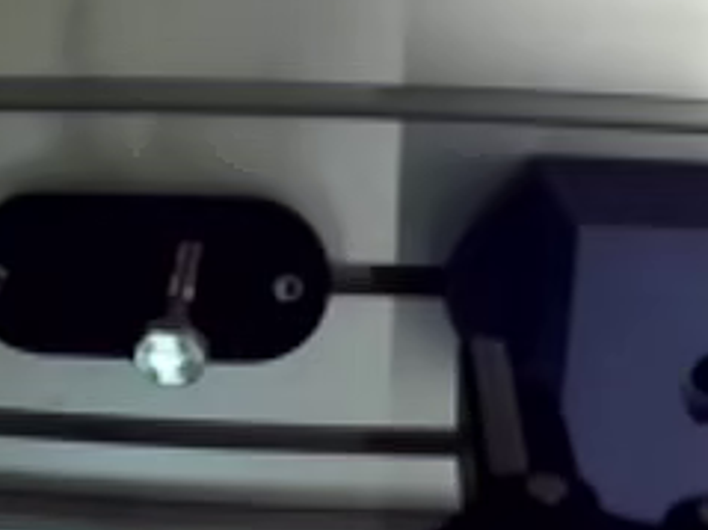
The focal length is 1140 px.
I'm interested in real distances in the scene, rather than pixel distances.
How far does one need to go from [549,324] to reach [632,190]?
0.131 feet

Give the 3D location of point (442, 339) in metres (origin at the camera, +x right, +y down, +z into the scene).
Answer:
(0.025, 0.021, 0.323)

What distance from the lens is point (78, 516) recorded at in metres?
0.335

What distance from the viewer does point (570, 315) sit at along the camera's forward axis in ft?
0.801

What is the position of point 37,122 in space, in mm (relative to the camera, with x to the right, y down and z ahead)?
(-88, -39, 304)

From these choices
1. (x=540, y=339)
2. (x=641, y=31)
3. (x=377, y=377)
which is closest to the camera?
(x=540, y=339)

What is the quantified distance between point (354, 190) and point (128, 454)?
0.346 ft

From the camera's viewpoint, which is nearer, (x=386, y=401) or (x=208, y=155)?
(x=208, y=155)

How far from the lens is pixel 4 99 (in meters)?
0.308

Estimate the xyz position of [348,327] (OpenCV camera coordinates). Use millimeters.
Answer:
(-2, 18, 321)

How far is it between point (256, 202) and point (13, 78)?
7.8 centimetres

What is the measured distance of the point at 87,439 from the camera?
0.335 meters

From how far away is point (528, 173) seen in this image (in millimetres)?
301

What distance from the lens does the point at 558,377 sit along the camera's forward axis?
0.256 meters

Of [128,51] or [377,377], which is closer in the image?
[128,51]

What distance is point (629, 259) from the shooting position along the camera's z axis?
24.2cm

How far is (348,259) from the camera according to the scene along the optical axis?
31.5cm

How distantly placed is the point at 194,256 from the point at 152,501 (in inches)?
3.45

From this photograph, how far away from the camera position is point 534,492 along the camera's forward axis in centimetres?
12.3

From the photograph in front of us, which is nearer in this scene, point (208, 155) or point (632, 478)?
point (632, 478)

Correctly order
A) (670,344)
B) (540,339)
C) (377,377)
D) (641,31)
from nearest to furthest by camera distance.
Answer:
(670,344) → (540,339) → (641,31) → (377,377)

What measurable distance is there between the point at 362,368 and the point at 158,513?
0.078 meters
